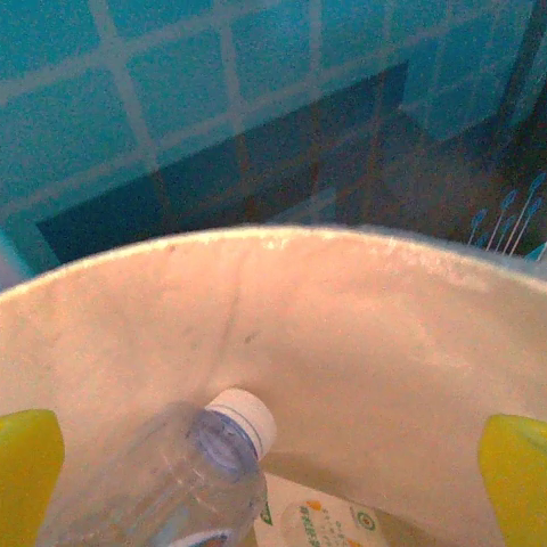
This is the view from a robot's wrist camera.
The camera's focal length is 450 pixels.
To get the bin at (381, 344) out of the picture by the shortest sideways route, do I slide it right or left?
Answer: right
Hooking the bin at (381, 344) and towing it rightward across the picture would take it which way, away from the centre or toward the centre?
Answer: away from the centre
